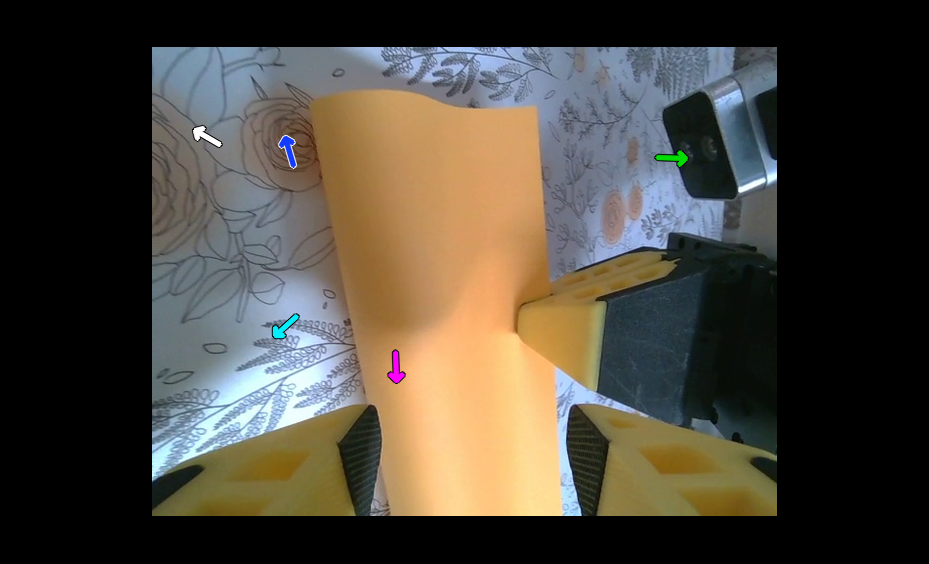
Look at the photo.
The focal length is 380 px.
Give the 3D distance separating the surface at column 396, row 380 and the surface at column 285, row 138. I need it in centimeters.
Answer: 8.2
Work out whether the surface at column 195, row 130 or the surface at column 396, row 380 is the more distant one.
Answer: surface at column 396, row 380
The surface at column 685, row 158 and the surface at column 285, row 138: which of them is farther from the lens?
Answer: surface at column 685, row 158
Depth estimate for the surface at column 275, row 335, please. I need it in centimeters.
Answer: 11.3
